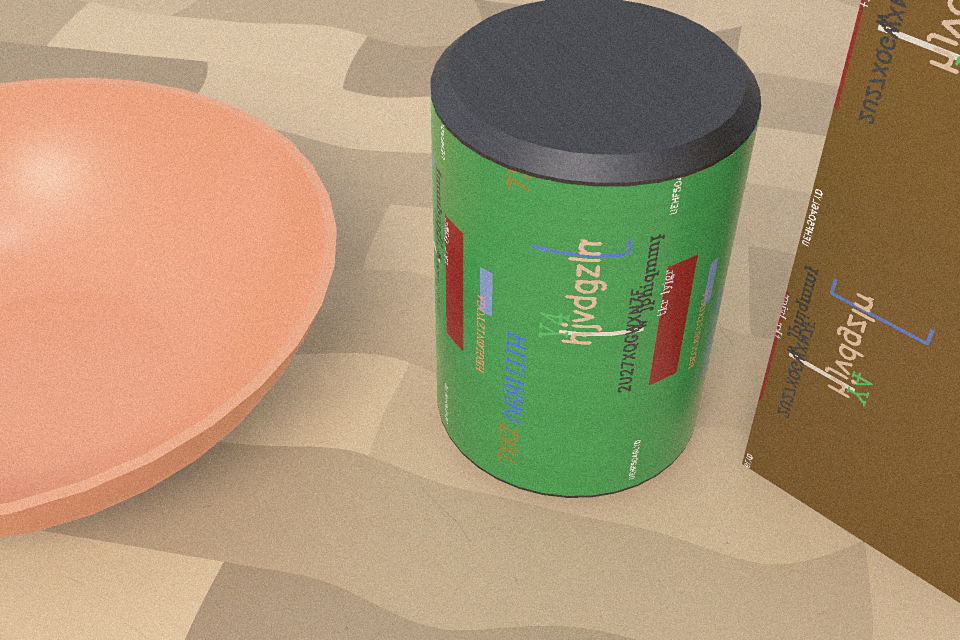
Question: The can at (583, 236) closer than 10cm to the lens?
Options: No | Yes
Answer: No

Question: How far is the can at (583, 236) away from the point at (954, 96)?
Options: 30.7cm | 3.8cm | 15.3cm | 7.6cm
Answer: 7.6cm

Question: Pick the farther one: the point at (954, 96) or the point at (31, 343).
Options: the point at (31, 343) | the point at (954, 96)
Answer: the point at (31, 343)

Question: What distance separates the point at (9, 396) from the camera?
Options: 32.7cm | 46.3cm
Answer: 32.7cm

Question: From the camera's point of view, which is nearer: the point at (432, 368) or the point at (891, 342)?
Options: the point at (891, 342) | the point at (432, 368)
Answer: the point at (891, 342)

